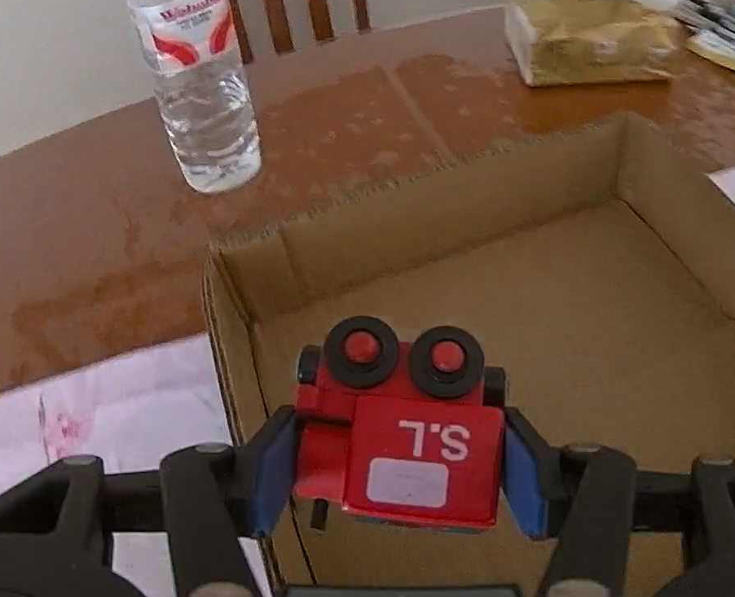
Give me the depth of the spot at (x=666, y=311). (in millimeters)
296 millimeters from the camera.

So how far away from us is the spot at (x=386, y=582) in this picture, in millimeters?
The depth is 232 millimeters.

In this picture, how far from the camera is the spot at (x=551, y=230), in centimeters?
Close to 34.4 centimeters.

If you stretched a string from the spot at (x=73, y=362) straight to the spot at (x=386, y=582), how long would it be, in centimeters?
Close to 23.2 centimeters.

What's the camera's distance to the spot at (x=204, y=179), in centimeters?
Somewhere near 41.1 centimeters.

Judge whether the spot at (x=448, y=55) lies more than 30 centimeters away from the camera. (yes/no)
Yes.

